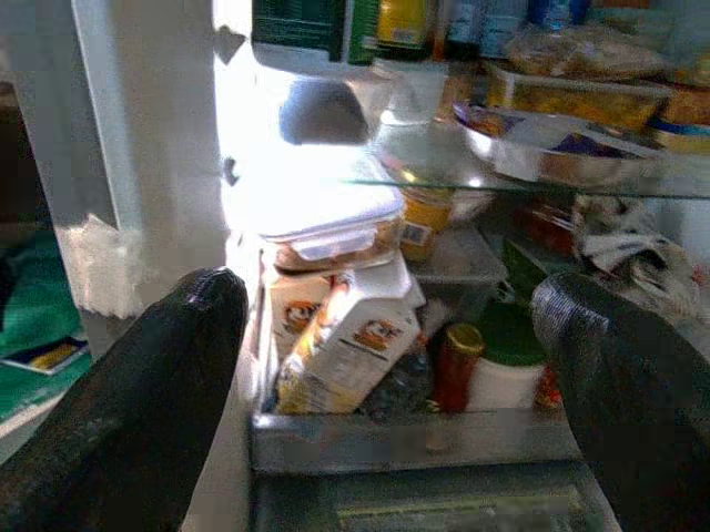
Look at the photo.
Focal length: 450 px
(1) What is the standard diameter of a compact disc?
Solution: 12 centimetres
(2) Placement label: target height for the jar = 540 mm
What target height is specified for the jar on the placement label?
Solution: 540 mm
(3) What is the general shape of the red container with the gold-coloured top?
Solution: Cylindrical
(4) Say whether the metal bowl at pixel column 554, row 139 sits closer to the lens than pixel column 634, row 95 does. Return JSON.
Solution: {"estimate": true}
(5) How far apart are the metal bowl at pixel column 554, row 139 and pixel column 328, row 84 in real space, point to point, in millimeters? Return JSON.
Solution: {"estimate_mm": 169}
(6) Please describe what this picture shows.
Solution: The picture shows the crowded interior of an open refrigerator, with cartons, bowls and assorted containers on its shelves, and two dark gripper fingers in the foreground.
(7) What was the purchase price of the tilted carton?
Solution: Cannot be determined from the photo
